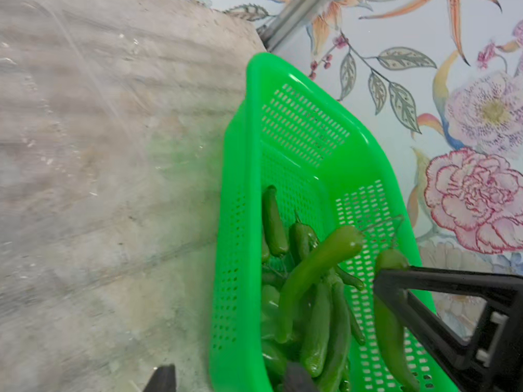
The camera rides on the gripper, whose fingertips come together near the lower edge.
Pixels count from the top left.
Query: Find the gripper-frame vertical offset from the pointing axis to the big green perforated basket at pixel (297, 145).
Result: Down 0.084 metres
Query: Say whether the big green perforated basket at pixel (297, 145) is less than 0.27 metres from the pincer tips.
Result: No
